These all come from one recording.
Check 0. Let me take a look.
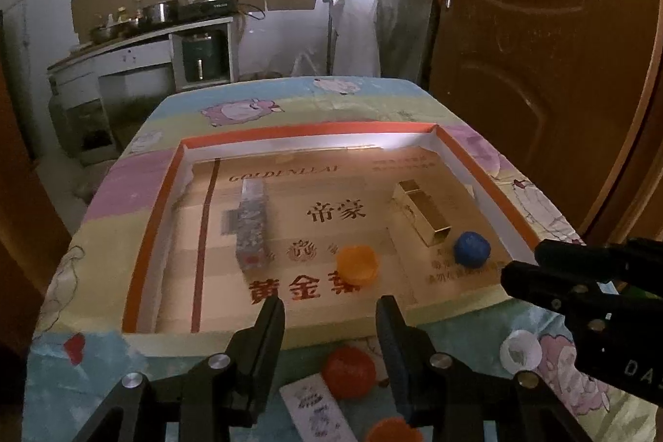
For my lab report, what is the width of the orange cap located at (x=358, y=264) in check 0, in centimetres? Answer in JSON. {"result_cm": 3.0}
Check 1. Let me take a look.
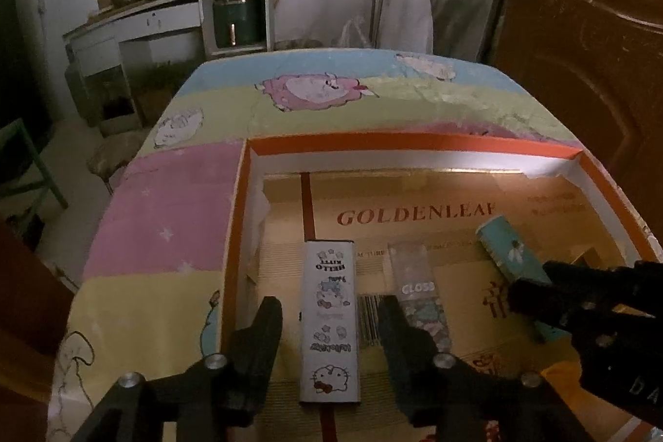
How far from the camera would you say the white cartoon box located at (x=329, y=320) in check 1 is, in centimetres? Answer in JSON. {"result_cm": 12.3}
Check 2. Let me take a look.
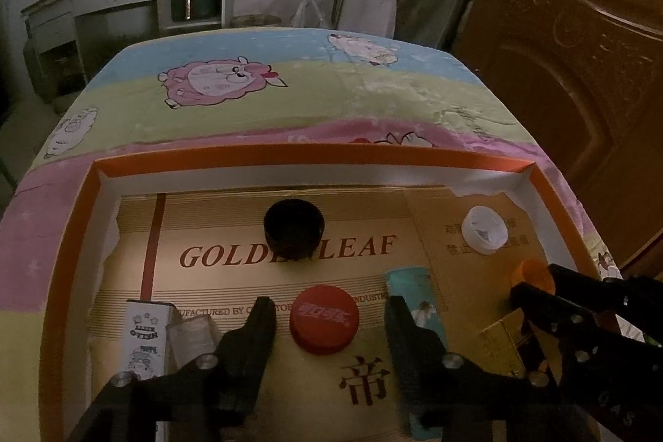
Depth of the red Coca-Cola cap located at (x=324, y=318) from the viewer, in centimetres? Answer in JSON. {"result_cm": 11.5}
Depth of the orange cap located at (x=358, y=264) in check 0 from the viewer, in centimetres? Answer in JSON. {"result_cm": 20.2}
